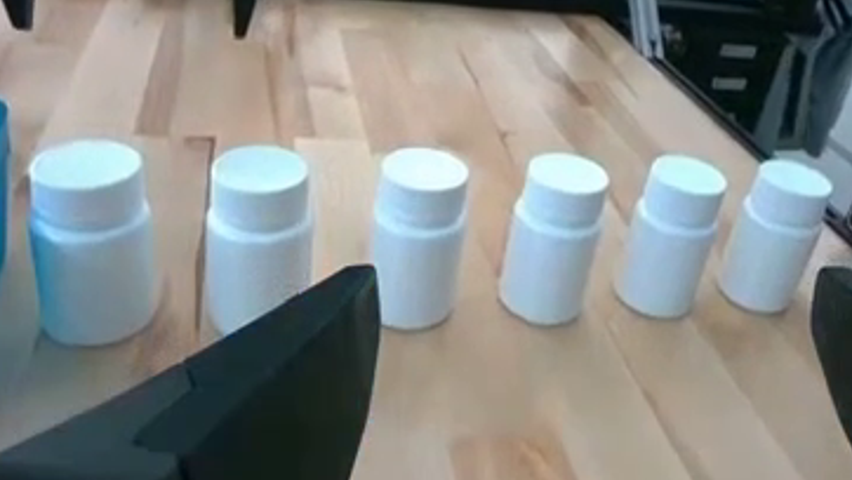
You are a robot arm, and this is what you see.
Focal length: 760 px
Would the gripper still be short of the round cap at x=83, y=172 after advancing 30 centimetres in the direction it points?
A) No B) Yes
Answer:
A
How far to the side of the end effector does the round cap at x=83, y=172 lie?
A) right 16.7 centimetres B) left 16.7 centimetres
Answer:
B
